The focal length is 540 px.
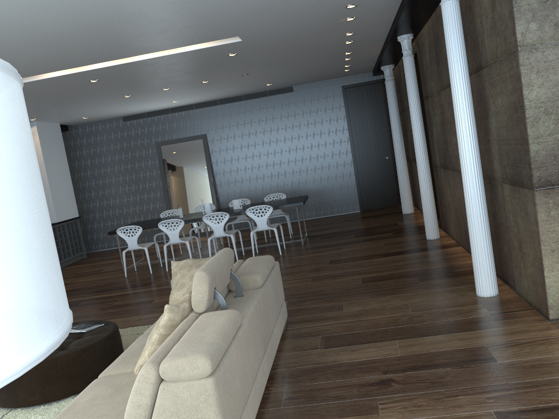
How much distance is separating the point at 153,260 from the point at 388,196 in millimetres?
5337

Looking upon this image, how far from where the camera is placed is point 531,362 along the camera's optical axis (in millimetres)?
3395

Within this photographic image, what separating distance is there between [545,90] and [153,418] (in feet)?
10.9

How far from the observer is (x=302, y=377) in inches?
148

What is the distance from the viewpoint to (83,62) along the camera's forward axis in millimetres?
6395

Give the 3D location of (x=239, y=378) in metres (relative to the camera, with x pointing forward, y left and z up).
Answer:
(2.94, 0.22, -0.92)

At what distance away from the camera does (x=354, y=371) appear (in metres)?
3.72

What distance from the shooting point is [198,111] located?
12.3m

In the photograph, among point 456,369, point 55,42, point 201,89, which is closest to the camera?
point 456,369

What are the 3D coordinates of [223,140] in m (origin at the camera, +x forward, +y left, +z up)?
(12.27, 1.28, 1.56)

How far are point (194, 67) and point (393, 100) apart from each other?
4.26 meters

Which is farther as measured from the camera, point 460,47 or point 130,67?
point 130,67

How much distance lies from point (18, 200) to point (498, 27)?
4.25m

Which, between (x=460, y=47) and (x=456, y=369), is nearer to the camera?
(x=456, y=369)

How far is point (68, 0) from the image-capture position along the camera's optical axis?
4235 mm

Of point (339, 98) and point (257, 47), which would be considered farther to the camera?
point (339, 98)

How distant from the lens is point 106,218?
12.8 meters

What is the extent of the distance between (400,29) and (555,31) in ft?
11.3

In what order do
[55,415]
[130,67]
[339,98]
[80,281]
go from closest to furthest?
[55,415], [130,67], [80,281], [339,98]

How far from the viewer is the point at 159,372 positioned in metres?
2.54

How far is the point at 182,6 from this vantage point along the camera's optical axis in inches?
192

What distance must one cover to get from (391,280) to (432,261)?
818 mm

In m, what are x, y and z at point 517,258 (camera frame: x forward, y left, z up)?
(4.57, -2.03, -0.42)
